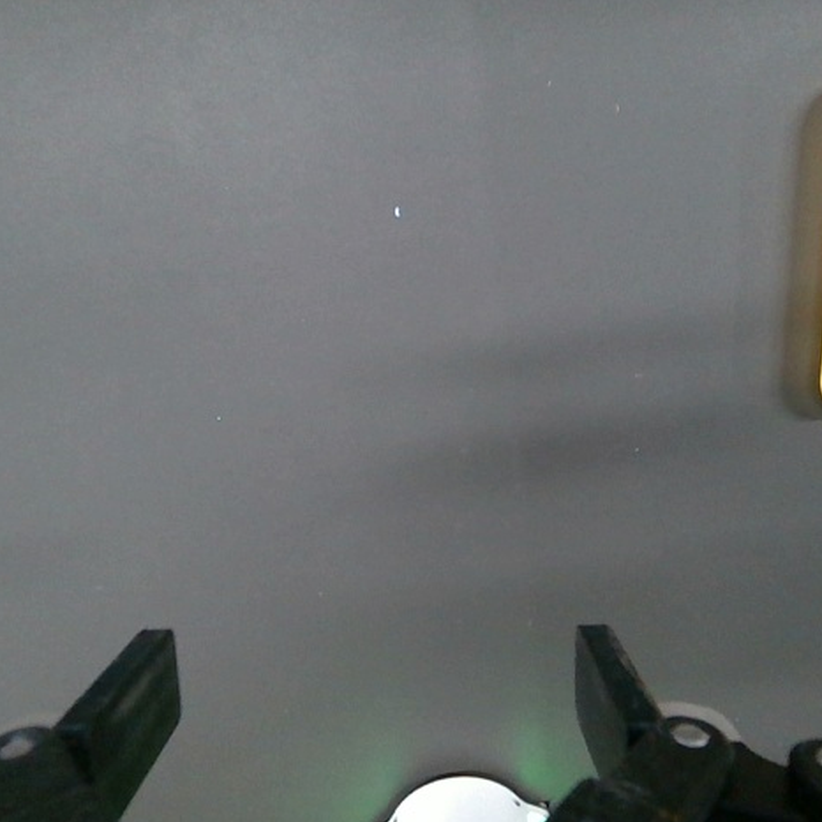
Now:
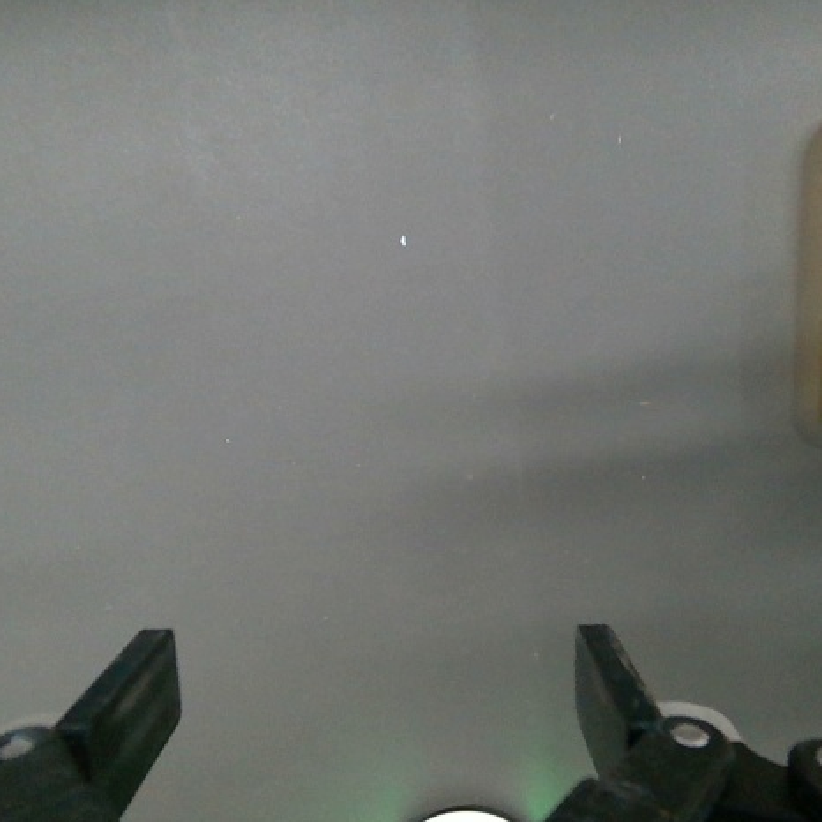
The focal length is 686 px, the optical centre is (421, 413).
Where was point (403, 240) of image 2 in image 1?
[396, 211]
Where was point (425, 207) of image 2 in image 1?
[420, 176]
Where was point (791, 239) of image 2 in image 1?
[786, 209]
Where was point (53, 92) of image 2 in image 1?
[27, 53]
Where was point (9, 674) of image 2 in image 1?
out of view
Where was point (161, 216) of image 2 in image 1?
[146, 185]
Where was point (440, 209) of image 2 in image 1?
[435, 178]
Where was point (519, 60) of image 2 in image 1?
[516, 24]
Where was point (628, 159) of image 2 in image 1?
[626, 128]
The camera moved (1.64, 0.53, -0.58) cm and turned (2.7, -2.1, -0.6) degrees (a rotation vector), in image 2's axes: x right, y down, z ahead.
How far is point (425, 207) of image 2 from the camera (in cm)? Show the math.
Match in image 1: (420, 176)
Lens distortion: small
With the camera's turn undone = (420, 176) rotated by (-2.7, 2.1, 0.6) degrees = (447, 212)
Shift in x = 447 − 425 = 22 px
Pixels from centre = 447 − 421 = 26 px
Depth = (focal length × move right − pixels from centre × move ahead) ÷ shift = (686 × 1.64 − 26 × (-0.58)) ÷ 22 = (1125.04 − (-15.08)) ÷ 22 = 1140.12 ÷ 22 = 51.8 cm
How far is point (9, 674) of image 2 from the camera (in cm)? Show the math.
Match in image 1: out of view, so can't triangulate
Estimated depth ≈ 63.1 cm
